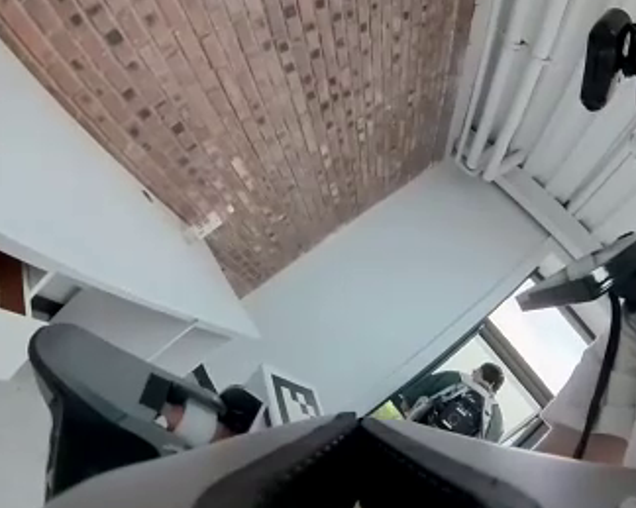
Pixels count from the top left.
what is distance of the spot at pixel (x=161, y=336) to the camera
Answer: About 0.96 meters.
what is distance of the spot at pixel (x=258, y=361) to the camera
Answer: About 2.02 meters.
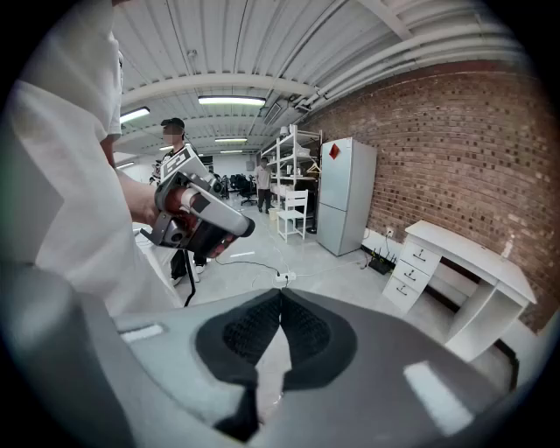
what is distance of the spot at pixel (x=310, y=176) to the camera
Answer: About 2.56 meters.
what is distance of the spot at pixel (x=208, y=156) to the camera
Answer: About 4.89 meters.
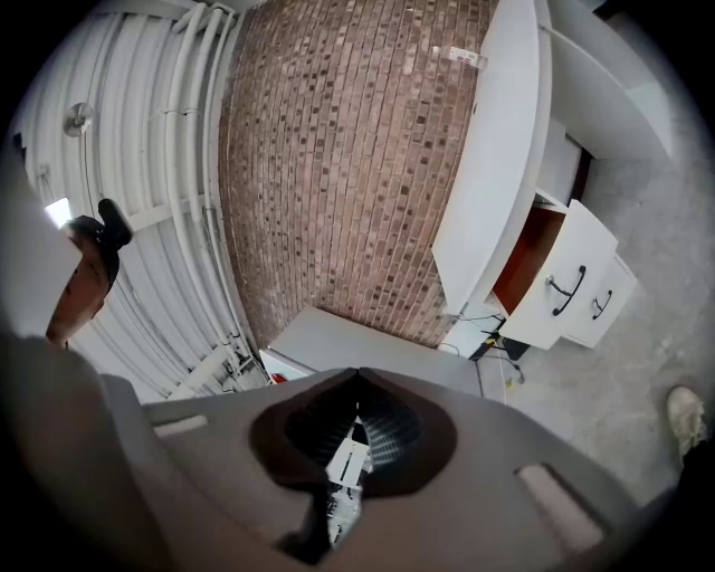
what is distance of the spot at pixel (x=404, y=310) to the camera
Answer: About 1.22 meters.
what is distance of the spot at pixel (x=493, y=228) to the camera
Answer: About 0.30 meters.
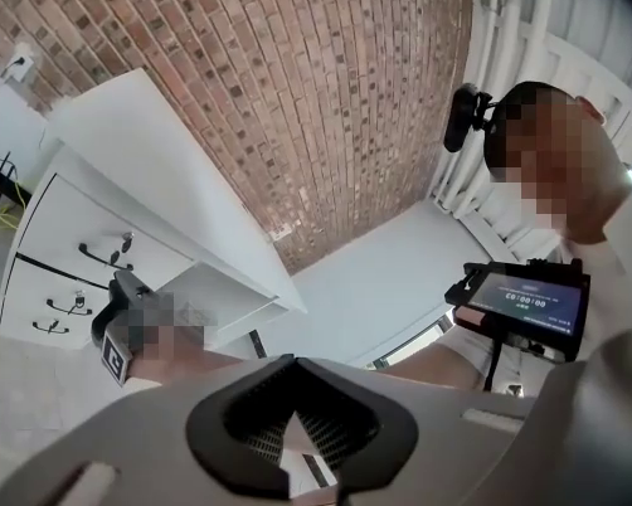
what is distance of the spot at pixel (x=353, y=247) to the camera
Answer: About 2.18 meters.
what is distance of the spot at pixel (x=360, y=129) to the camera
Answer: About 1.03 meters.
